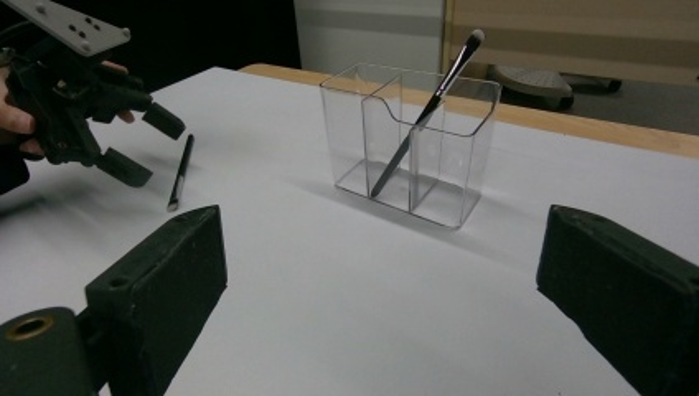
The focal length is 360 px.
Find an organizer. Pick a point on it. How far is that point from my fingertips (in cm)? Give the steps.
Where the fingertips would meet: pixel (376, 218), depth ≈ 11.2 cm
Organizer: pixel (376, 94), depth ≈ 27.7 cm
Forward = object depth - fingertip depth = 27.7 - 11.2 = 16.5 cm
Right of the fingertips ≈ 1.3 cm
Down from the fingertips ≈ -8.6 cm
Total distance = √(forward² + right² + down²) = √(16.5² + 1.3² + (-8.6)²) = 18.7 cm
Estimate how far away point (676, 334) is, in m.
0.06
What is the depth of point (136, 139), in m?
0.47
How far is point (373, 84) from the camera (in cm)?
31.6
